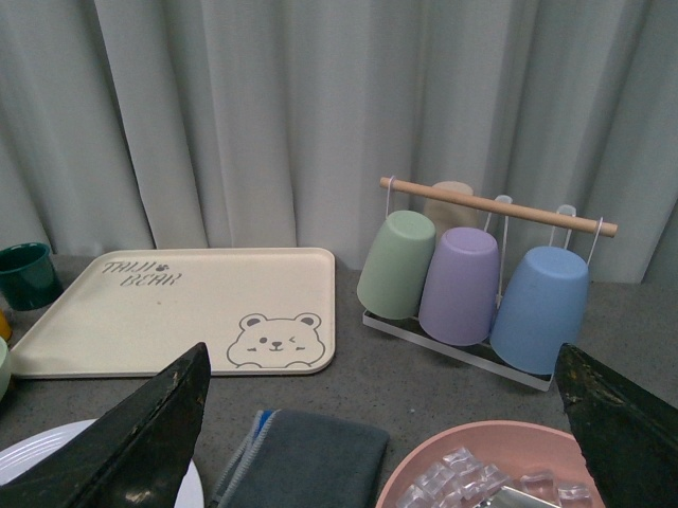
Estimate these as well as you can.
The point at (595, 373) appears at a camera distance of nine centimetres.
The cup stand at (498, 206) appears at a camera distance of forty-six centimetres.
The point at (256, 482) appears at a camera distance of thirty-five centimetres.
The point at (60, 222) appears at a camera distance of sixty-eight centimetres.
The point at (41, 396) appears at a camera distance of forty-five centimetres.
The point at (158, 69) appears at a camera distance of fifty-three centimetres.
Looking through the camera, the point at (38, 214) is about sixty-eight centimetres away.
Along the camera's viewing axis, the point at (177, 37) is fifty-three centimetres out.
